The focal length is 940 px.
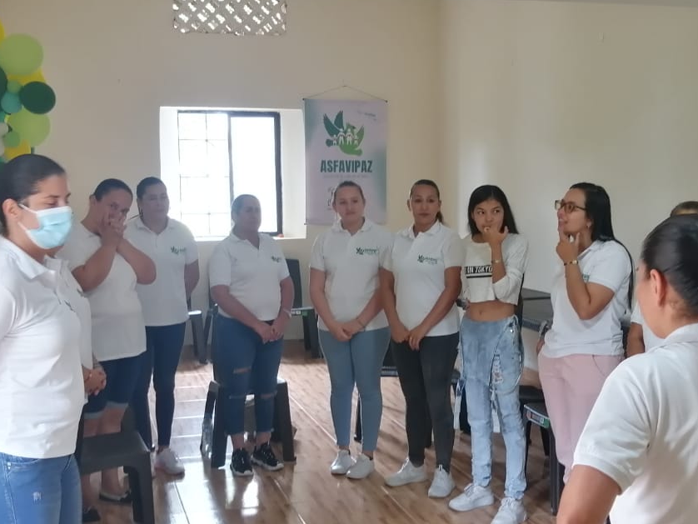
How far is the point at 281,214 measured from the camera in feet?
27.0

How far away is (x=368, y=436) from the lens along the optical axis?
454 cm

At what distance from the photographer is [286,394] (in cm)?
488

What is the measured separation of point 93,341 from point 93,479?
0.79 m

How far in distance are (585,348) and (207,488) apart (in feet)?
6.38

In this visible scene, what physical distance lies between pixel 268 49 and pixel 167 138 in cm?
111

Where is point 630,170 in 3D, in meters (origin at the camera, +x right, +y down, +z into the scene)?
(1.63, -0.53, 5.41)

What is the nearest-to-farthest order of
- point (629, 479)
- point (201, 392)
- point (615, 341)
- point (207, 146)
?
point (629, 479) → point (615, 341) → point (201, 392) → point (207, 146)

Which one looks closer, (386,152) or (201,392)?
(201,392)

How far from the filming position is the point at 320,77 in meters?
7.96

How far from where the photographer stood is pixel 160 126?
7.61 meters

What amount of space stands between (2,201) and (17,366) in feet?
1.33

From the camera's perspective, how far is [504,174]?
7095 mm

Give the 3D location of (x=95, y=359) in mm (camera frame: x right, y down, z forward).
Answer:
(-1064, 410, 3981)

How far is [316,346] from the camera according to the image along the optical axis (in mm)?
7708

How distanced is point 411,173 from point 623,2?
4466mm

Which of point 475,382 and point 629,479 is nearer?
point 629,479

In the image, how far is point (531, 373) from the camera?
5.05 meters

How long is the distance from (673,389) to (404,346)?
3.02m

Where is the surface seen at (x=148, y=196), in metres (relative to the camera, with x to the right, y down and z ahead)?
(-0.96, -0.32, 4.54)

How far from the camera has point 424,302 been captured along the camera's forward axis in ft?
13.7

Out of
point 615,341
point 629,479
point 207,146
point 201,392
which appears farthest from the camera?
point 207,146

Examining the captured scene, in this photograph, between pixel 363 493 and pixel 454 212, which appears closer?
pixel 363 493
